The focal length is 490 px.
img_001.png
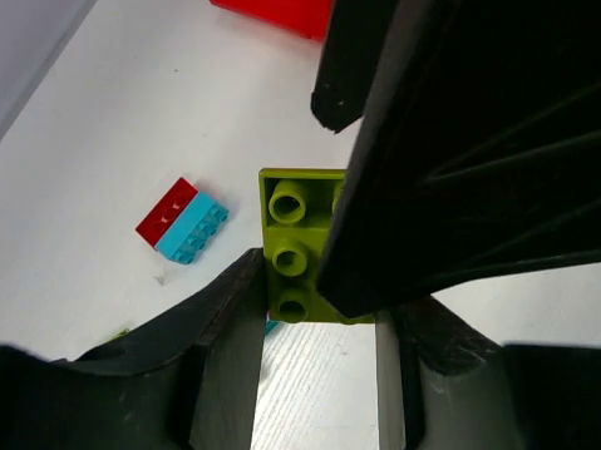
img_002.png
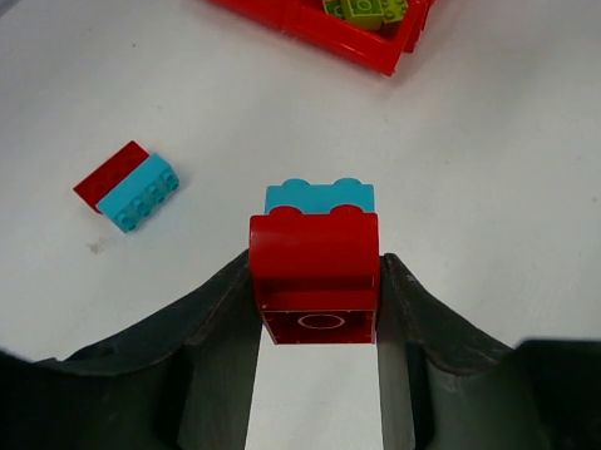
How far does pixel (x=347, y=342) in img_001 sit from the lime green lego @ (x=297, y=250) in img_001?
288 millimetres
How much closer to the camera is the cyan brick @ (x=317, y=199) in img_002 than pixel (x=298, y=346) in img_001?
273 millimetres
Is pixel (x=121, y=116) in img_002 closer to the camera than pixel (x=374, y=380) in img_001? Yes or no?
no
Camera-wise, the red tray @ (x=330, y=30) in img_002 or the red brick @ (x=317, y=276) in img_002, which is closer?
the red brick
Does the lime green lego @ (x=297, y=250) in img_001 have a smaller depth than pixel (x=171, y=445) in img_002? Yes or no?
no
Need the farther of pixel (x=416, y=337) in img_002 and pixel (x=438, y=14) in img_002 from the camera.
pixel (x=438, y=14) in img_002
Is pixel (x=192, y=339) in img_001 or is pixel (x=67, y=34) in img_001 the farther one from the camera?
pixel (x=67, y=34) in img_001
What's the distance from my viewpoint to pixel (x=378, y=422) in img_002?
351 millimetres
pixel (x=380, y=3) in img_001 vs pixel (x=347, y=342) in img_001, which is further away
pixel (x=347, y=342) in img_001
